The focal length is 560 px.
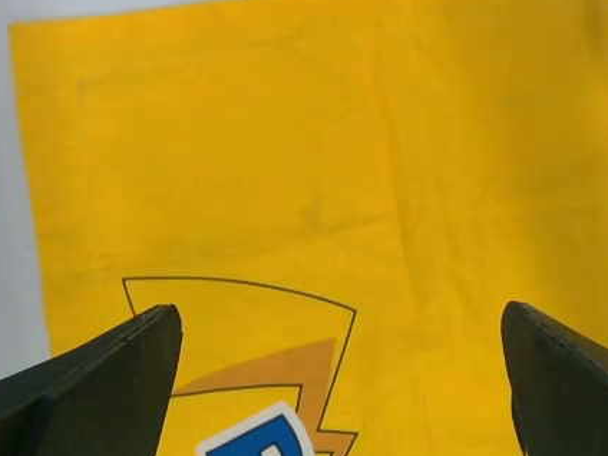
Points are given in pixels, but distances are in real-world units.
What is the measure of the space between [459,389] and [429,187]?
152 millimetres

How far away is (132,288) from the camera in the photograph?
1.361 ft

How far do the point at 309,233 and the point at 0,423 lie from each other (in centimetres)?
34.4

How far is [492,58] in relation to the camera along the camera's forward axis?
16.65 inches

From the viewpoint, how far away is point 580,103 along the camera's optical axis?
419 mm

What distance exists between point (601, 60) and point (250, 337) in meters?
0.341

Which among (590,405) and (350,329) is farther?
(350,329)

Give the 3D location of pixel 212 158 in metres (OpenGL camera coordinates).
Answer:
(-0.067, 0.051, -0.421)

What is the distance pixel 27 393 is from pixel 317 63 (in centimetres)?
37.1

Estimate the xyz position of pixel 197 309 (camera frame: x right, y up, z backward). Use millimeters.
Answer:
(-78, -60, -413)

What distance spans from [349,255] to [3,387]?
13.05 inches

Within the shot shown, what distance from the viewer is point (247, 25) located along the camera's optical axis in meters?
0.428

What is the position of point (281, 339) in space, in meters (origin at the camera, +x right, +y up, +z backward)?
(-0.016, -0.082, -0.411)

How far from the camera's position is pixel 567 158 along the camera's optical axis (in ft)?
1.366

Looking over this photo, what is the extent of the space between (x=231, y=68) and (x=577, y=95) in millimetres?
264

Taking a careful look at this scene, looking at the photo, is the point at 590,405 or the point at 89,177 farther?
the point at 89,177

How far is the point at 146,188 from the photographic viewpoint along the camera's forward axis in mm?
420

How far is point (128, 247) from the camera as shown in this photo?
41.7cm

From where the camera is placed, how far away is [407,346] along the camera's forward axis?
0.408 m

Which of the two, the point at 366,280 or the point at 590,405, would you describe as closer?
the point at 590,405

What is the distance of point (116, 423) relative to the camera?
0.110 metres
